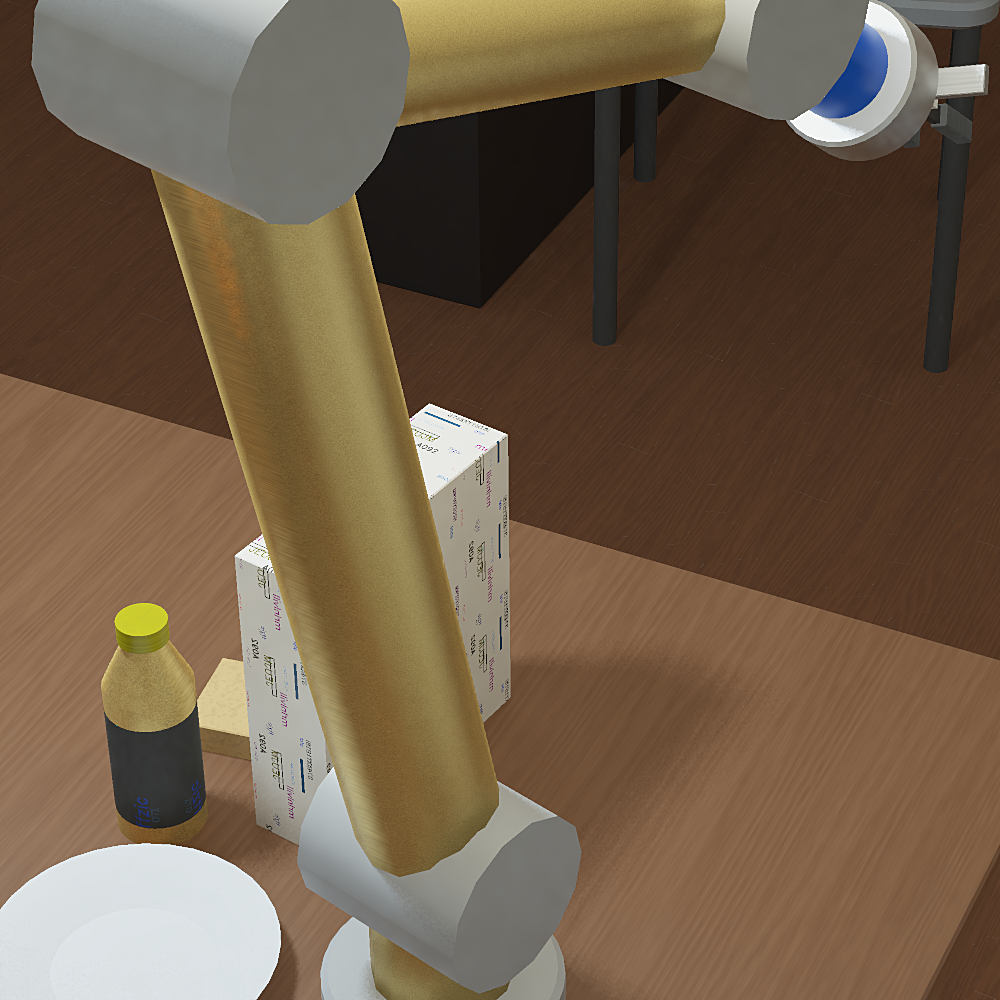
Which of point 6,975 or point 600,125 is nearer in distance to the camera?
point 6,975

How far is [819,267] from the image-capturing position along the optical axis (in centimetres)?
340.6

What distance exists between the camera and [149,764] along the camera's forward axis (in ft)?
5.366

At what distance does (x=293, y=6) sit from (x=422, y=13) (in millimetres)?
109

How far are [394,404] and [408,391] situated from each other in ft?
6.422

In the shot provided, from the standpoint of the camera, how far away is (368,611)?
130.3 cm

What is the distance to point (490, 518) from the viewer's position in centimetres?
167.8

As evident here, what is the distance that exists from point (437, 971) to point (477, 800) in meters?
0.120

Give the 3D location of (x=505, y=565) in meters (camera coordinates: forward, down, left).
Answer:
(1.714, 0.040, -0.003)

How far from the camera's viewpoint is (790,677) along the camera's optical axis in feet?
5.887

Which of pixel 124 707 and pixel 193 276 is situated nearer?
pixel 193 276

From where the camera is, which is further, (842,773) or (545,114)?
(545,114)

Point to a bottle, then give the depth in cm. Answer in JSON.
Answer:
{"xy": [153, 732], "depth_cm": 162.2}

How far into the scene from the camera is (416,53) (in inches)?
45.62

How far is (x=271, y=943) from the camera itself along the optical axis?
1582 mm

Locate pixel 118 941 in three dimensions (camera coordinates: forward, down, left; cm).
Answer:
(160.6, 25.0, 21.6)

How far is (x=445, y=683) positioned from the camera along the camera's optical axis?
1360 millimetres

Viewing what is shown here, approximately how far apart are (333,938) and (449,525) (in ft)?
0.809
